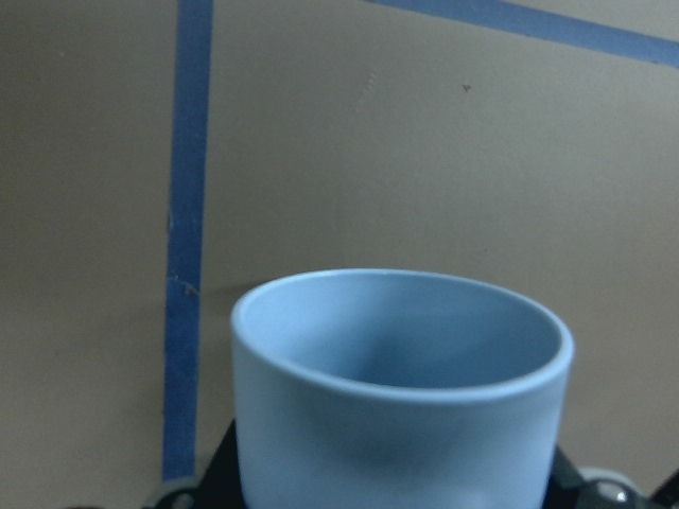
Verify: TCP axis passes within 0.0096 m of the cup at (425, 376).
Nope

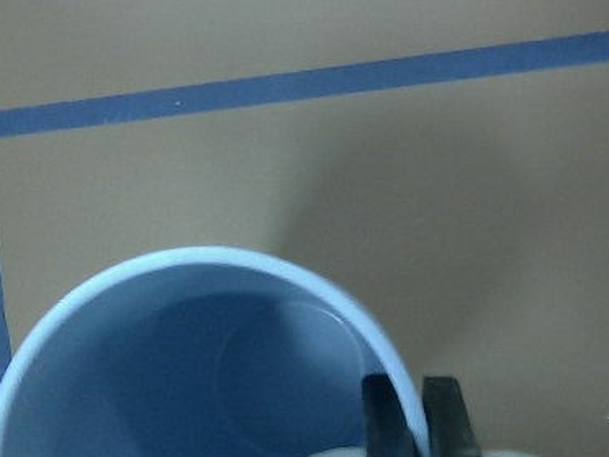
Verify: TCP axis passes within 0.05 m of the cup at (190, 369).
Nope

